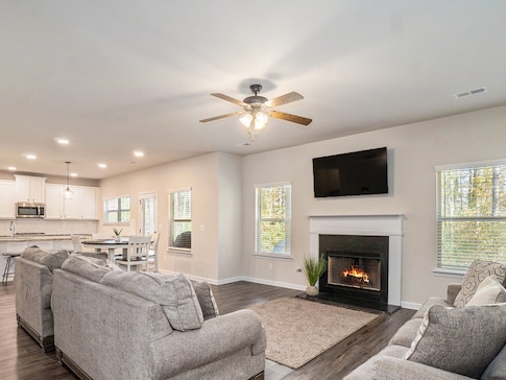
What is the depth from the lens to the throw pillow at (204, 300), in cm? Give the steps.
Opposite edges: (199, 280), (212, 318)
Actual size parallel to the image plane ≈ 28.4 cm
Size in pixels = sqrt((212 - 199)^2 + (318 - 280)^2) = 40 px
Focal length ≈ 310 px
Depth = focal length * actual size / size in pixels = 310 * 28.4 / 40 = 220.1 cm
